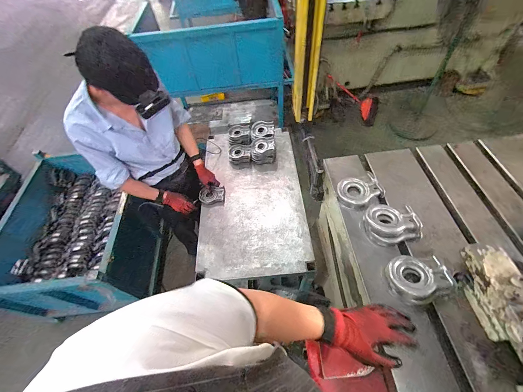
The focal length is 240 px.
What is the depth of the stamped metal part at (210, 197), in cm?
120.3
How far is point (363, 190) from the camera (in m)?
0.70
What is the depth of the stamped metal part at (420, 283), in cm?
56.8
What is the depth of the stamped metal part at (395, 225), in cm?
65.0
